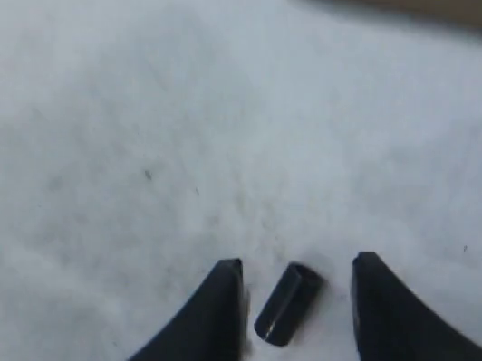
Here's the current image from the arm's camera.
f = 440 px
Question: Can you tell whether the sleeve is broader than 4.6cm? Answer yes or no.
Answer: no

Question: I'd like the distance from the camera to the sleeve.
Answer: approximately 21cm

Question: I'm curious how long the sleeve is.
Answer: approximately 4cm

